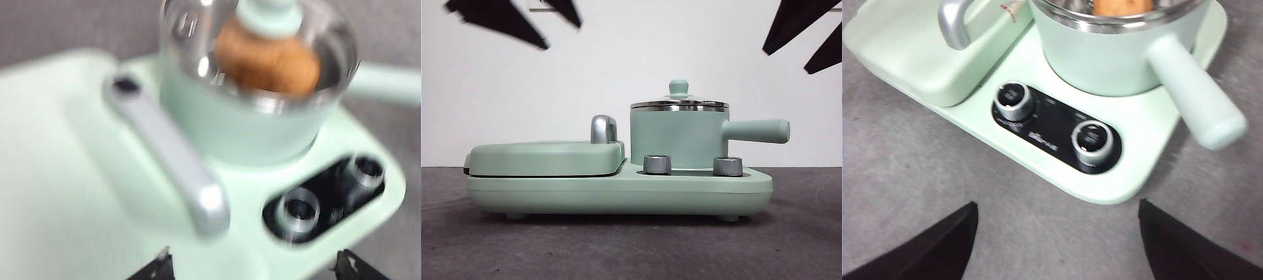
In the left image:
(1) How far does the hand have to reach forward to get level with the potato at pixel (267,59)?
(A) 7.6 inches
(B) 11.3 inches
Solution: (A)
